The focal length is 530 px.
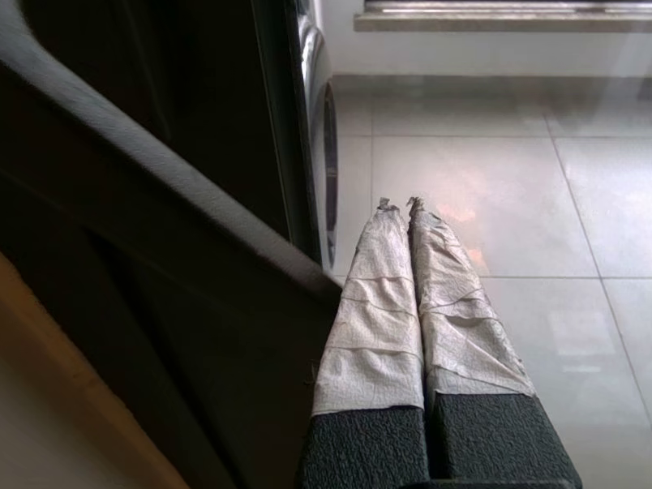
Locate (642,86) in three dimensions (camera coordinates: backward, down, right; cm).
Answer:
(-177.0, -56.1, 112.3)

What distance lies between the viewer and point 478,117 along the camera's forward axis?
1.746m

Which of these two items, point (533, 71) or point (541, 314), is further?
point (533, 71)

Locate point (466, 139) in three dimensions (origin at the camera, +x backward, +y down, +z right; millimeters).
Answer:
(-1687, -345, 465)

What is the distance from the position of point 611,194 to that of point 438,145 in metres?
0.543

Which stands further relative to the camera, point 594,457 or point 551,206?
point 551,206

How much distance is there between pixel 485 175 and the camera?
1581 millimetres

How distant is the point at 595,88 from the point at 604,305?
2.923 ft

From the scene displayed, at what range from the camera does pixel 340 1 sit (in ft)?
5.643

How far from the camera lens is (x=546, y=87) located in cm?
179.7

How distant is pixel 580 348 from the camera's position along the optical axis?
1204 mm

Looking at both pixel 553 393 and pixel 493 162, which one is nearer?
pixel 553 393

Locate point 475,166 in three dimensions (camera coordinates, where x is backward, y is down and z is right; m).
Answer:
(-1.612, -0.244, 0.473)

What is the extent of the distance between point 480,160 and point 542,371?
715mm

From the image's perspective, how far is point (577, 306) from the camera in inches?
50.12

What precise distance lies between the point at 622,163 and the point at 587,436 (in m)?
0.911

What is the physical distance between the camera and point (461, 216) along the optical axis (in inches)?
58.56

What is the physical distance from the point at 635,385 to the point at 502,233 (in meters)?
0.509

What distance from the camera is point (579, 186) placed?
5.013ft

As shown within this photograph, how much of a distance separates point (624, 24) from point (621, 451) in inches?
53.90

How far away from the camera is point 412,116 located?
1785mm
